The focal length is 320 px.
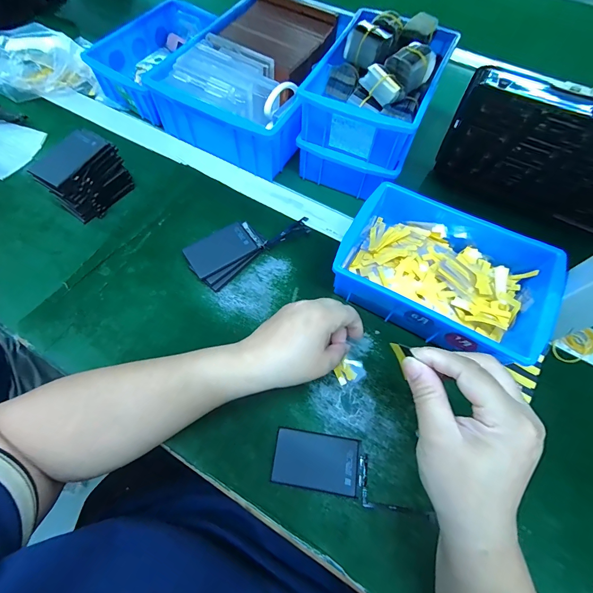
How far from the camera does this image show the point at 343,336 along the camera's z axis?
1.101ft

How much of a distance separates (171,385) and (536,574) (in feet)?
1.135

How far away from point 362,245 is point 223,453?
0.269 meters

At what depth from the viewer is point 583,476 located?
0.307m

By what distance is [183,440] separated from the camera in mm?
301

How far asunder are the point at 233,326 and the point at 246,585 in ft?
0.726

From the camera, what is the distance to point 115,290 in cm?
36.6

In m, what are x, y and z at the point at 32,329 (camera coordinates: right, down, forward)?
(-0.290, 0.036, 0.340)

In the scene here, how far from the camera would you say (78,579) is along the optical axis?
0.580 feet

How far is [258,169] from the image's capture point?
1.446 feet

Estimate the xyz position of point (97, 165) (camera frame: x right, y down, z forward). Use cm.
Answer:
(-23.3, -15.2, 36.6)

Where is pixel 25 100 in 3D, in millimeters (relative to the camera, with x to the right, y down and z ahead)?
(-439, -317, 503)

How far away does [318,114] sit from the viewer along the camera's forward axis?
1.196 ft

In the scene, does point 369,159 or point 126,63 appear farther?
point 126,63

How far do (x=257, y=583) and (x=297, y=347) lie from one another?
18.5 cm

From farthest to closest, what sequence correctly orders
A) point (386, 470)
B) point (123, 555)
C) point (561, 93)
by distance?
point (386, 470)
point (561, 93)
point (123, 555)

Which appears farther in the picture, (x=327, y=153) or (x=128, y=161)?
(x=128, y=161)

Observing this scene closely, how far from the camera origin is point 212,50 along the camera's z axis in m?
0.448

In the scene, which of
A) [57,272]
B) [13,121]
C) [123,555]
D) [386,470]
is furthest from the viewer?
[13,121]

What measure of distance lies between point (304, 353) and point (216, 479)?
0.145 metres

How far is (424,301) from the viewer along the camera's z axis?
0.349m

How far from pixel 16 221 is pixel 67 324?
17.5 cm

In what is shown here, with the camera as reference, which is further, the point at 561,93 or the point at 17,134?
the point at 17,134
